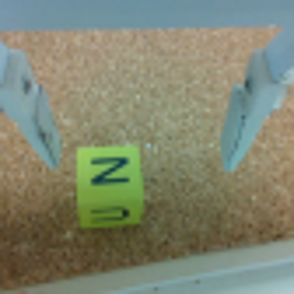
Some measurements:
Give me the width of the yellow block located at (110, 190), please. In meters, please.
0.033 m

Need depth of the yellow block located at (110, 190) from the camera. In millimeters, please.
The depth is 196 mm.

